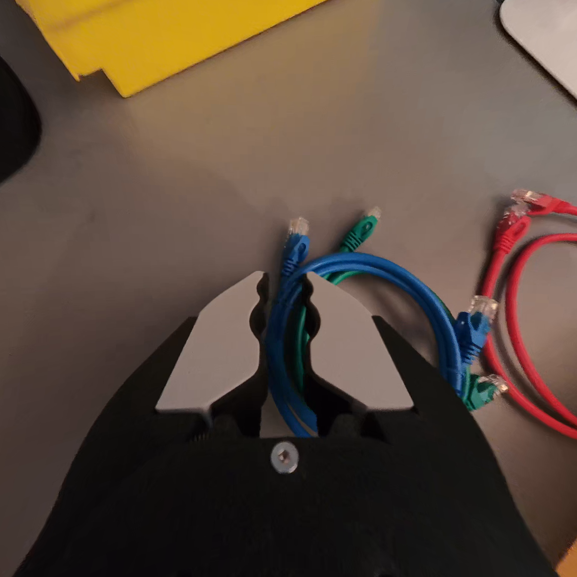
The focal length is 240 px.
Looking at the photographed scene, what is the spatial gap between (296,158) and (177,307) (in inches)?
5.42

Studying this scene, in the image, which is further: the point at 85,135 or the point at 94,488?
the point at 85,135

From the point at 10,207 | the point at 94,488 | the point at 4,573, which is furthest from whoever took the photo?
the point at 10,207

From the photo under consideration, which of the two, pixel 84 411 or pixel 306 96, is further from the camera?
pixel 306 96

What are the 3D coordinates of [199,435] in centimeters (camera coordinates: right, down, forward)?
(-2.3, 3.8, 6.2)

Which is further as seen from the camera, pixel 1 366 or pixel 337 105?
pixel 337 105

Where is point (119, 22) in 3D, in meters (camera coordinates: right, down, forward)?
(-0.098, -0.154, 0.140)

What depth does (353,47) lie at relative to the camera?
8.03 inches

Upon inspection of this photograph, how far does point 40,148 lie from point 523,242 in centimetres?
35.8

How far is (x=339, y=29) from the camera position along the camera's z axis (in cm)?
20.6

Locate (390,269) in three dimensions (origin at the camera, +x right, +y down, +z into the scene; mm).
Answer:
(62, -12, 147)

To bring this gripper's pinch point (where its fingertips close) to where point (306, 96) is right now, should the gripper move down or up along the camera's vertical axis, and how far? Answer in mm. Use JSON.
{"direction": "up", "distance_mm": 146}

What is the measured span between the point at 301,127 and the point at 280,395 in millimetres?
192

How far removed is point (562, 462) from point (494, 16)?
372 millimetres

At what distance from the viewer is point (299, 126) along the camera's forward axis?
0.187 m

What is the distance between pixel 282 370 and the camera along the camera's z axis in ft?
0.447

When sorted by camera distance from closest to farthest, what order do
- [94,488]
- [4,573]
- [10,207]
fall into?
[94,488]
[4,573]
[10,207]

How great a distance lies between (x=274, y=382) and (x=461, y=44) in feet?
1.063

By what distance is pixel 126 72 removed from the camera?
0.164 m

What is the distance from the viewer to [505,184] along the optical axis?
194mm

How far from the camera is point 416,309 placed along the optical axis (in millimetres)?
170

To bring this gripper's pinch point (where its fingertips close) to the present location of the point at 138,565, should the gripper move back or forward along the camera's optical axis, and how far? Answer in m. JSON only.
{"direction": "back", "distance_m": 0.107}

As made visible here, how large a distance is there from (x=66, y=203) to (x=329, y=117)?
0.199 m

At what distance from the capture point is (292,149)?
7.22 inches

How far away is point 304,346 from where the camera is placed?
0.482 ft

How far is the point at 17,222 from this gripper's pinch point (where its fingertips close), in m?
0.178

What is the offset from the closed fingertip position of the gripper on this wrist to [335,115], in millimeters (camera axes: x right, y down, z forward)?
(39, -130, 46)
